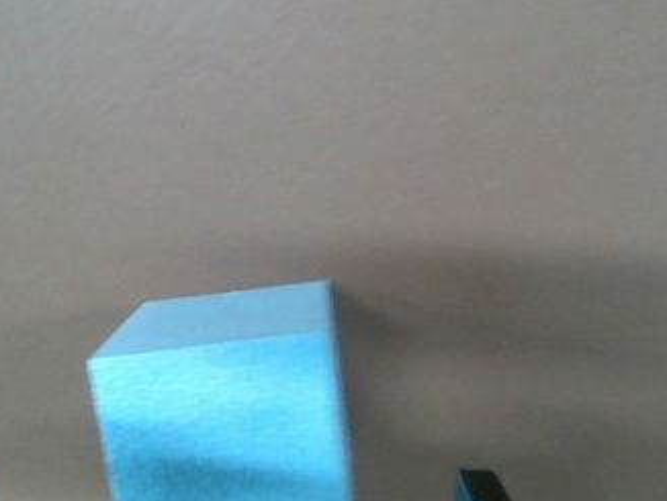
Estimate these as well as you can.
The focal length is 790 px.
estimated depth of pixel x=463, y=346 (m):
0.260
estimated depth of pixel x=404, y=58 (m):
0.243
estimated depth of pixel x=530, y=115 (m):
0.247
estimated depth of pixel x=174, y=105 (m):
0.246
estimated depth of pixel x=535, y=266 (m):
0.256
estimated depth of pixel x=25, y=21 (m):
0.239
